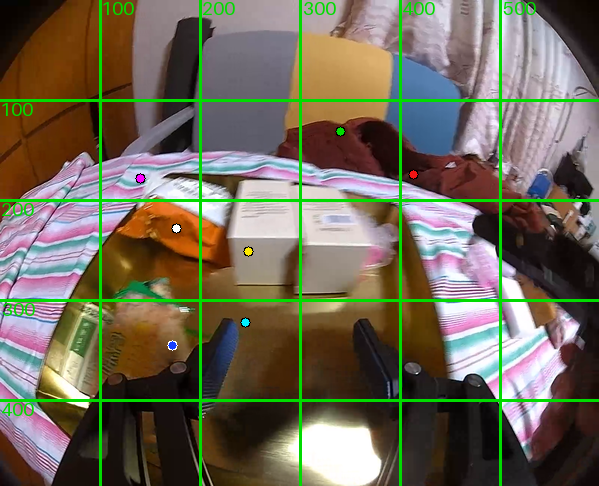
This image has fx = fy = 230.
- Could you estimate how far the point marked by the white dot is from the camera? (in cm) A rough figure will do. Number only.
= 18
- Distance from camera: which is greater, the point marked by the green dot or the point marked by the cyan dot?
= point marked by the green dot
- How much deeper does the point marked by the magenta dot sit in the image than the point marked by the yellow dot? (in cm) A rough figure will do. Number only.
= 14
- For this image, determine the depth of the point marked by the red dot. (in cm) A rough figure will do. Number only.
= 53
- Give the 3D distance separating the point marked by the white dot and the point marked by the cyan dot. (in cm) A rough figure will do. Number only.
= 10
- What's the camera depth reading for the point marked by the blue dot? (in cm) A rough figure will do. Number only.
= 12
